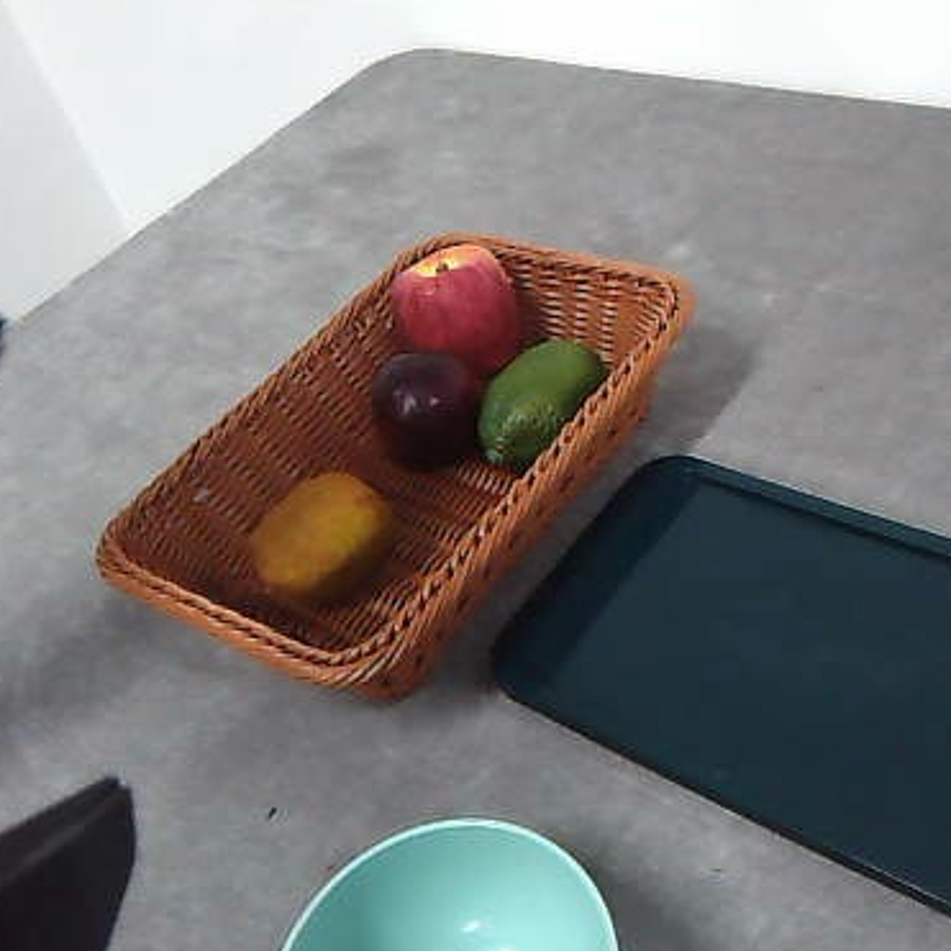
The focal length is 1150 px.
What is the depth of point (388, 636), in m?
0.481
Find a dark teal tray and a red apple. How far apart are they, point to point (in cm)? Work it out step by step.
Dark teal tray: pixel (824, 665), depth: about 49.5 cm
Red apple: pixel (452, 301), depth: about 61.4 cm
Gap across the image: about 24.8 cm
Depth gap = 61.4 - 49.5 = 11.9 cm
Total distance = sqrt(gap across the image^2 + depth gap^2) = sqrt(24.8^2 + 11.9^2) = 27.5 cm
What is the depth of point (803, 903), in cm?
43.1
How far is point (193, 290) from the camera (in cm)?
82.4
